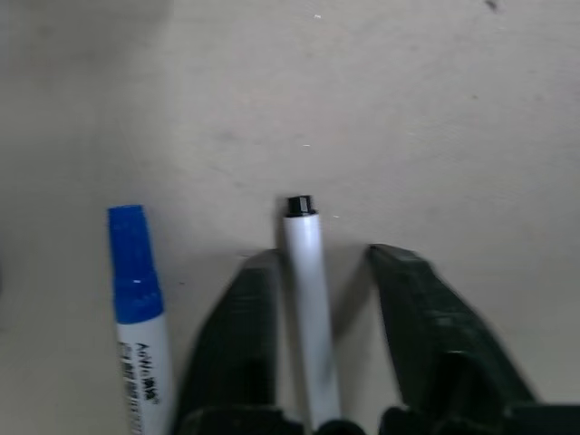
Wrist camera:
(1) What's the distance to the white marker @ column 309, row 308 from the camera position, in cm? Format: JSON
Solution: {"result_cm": 10.6}
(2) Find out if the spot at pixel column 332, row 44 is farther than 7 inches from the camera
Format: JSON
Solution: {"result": false}
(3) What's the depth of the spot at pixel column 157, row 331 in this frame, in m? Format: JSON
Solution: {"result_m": 0.101}
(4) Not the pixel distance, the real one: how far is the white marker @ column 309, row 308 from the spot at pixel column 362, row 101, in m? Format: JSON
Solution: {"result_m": 0.063}
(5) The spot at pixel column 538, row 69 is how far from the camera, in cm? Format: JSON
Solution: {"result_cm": 10.5}
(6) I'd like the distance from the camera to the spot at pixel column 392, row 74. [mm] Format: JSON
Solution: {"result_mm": 103}
